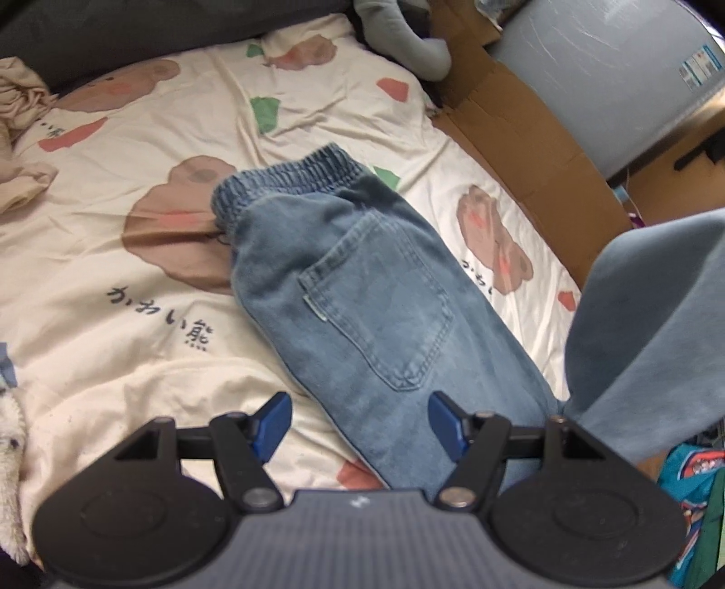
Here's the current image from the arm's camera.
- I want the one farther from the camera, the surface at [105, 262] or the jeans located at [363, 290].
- I'd go with the jeans located at [363, 290].
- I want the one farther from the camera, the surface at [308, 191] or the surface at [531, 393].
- I'd go with the surface at [531, 393].
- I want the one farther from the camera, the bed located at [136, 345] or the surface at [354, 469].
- I'd go with the surface at [354, 469].
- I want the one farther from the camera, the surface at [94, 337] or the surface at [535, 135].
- I'd go with the surface at [535, 135].
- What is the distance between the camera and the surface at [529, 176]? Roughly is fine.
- 65 centimeters from the camera.
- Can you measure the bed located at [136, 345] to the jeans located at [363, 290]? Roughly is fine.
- Looks like 20 centimeters.
